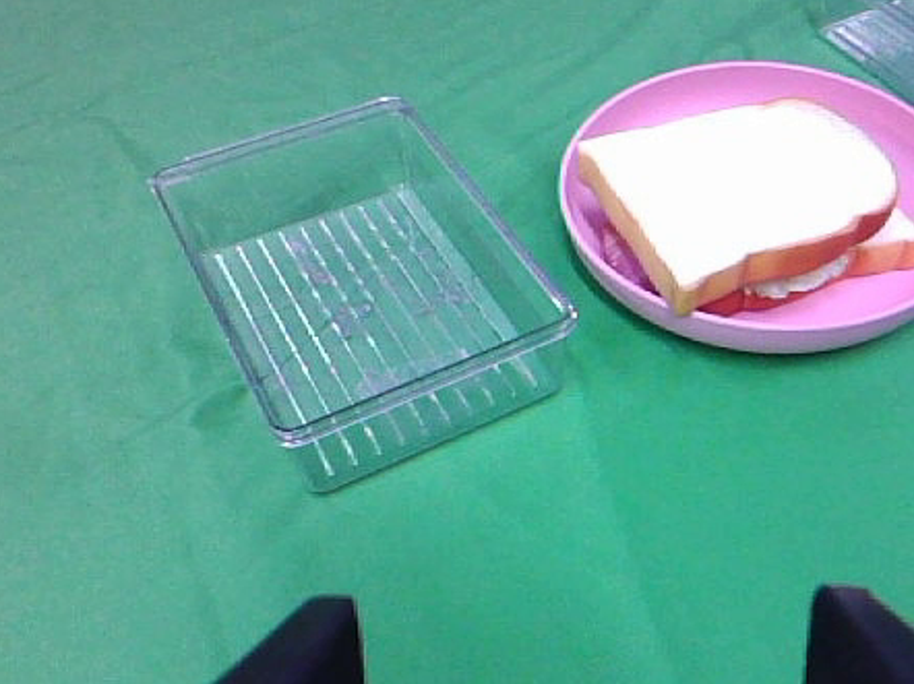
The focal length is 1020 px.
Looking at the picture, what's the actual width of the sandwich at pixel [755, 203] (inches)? Roughly 5.4 inches.
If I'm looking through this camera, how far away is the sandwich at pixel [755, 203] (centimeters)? 48.2 centimeters, roughly.
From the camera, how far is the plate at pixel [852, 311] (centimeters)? Approximately 48.9 centimeters.
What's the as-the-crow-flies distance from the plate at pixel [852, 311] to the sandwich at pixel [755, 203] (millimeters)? Roughly 70 millimeters in a straight line.
